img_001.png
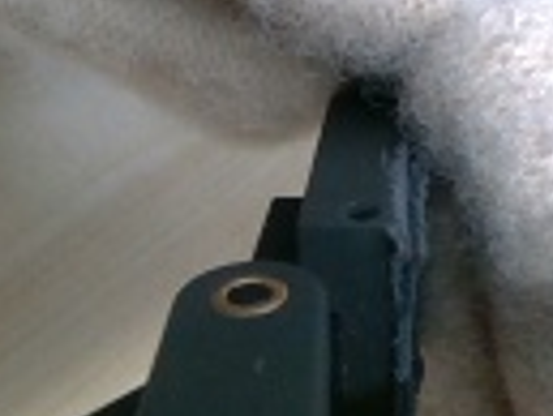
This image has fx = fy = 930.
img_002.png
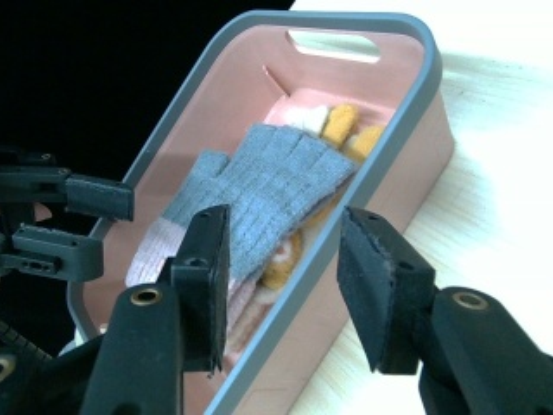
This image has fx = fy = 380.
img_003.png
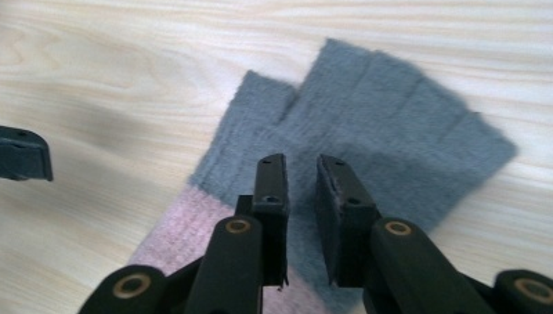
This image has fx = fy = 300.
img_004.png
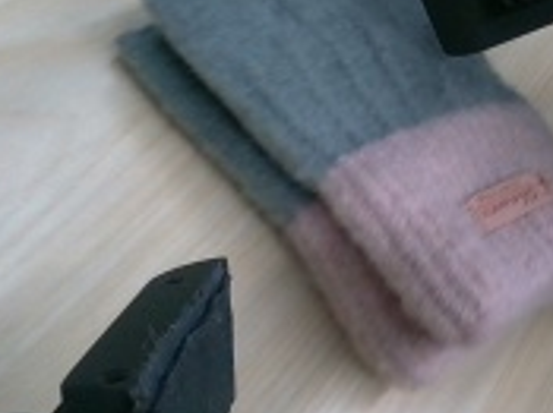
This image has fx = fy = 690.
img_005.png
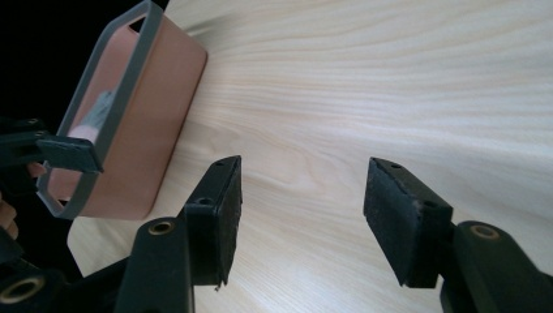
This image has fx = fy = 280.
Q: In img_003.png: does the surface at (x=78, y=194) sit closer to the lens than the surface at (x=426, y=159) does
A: No
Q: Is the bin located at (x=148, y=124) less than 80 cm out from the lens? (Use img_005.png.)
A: Yes
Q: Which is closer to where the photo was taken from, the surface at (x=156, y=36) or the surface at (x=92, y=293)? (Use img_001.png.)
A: surface at (x=156, y=36)
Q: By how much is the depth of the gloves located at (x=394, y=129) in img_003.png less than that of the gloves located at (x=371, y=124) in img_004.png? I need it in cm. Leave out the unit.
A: 4.2
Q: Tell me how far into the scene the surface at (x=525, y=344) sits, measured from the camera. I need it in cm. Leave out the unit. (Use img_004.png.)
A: 19.4
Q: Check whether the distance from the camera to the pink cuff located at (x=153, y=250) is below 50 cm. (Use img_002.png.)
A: Yes
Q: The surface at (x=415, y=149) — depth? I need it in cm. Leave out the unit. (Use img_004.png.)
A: 17.6
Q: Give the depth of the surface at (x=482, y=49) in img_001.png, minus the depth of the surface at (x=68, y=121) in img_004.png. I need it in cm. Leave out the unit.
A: -9.1
